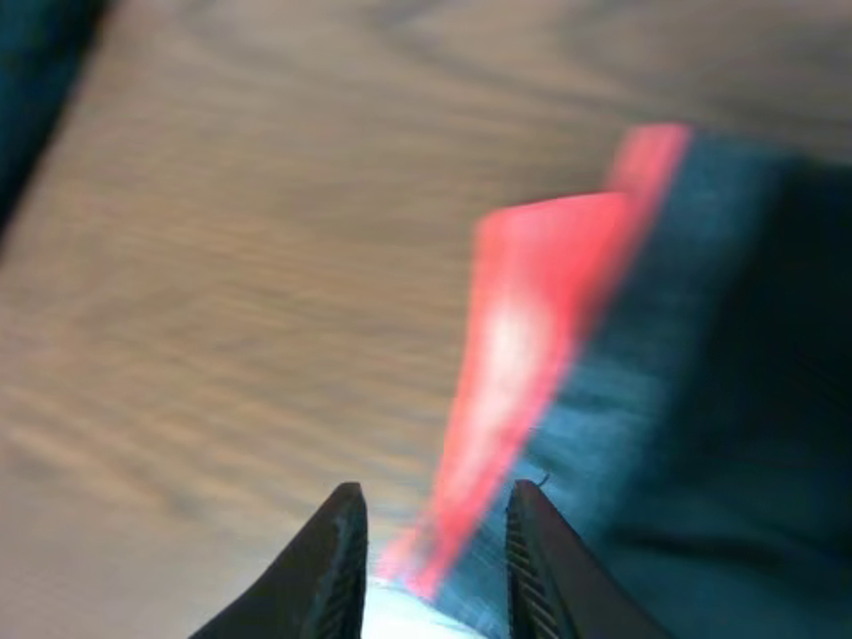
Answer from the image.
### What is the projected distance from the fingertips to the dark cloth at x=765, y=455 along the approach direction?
91mm

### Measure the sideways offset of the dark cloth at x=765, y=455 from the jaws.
114mm right

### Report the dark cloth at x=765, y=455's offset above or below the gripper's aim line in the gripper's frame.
56mm down

